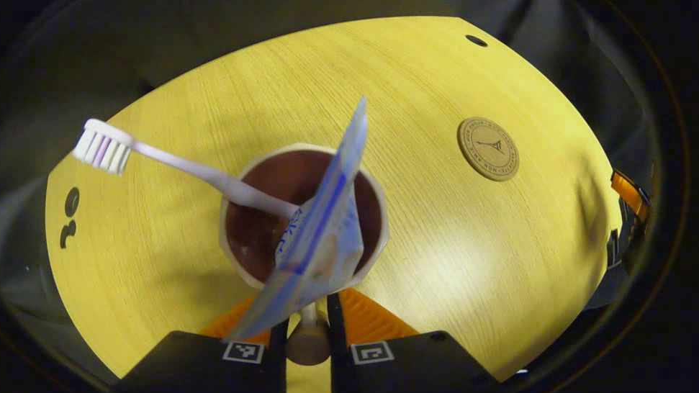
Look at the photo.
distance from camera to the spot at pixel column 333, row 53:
260mm.
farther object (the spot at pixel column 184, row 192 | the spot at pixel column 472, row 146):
The spot at pixel column 472, row 146.
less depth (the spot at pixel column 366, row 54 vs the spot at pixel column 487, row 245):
The spot at pixel column 487, row 245.
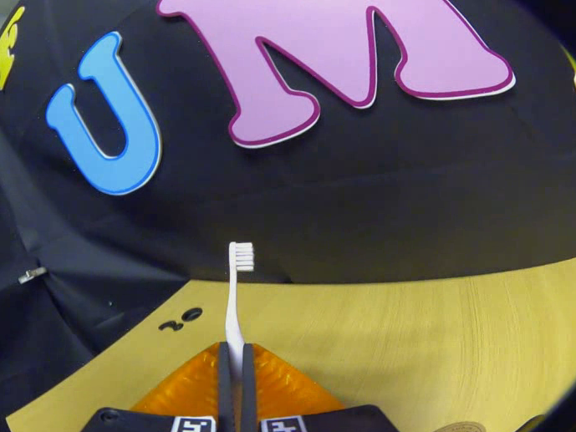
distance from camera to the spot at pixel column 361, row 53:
232mm.
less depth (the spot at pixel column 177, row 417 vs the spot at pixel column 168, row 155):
The spot at pixel column 177, row 417.
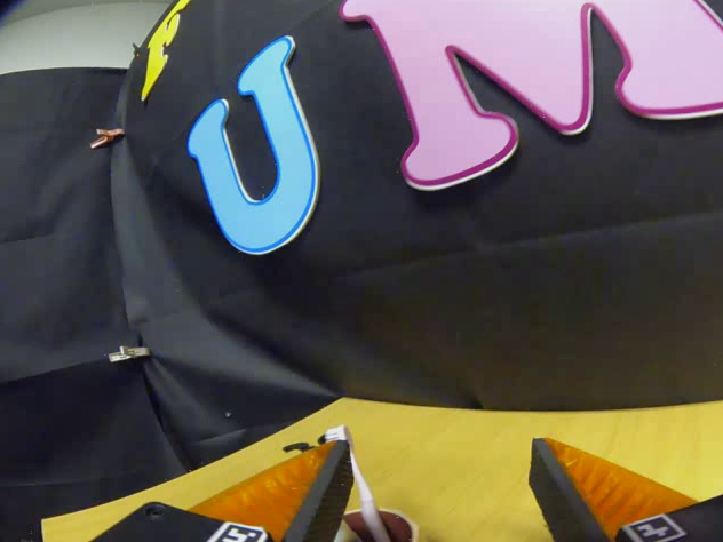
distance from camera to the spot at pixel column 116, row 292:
882mm.
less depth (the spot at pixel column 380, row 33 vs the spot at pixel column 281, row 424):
The spot at pixel column 380, row 33.
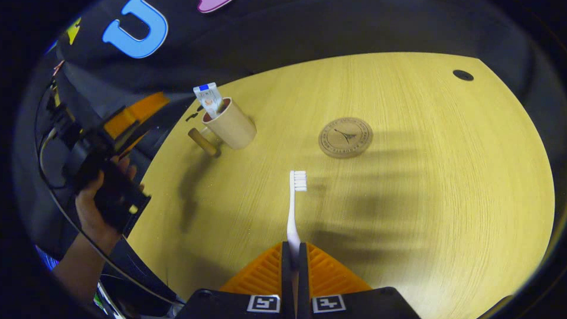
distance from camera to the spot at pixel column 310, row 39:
417mm.
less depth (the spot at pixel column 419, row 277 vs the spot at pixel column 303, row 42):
The spot at pixel column 419, row 277.
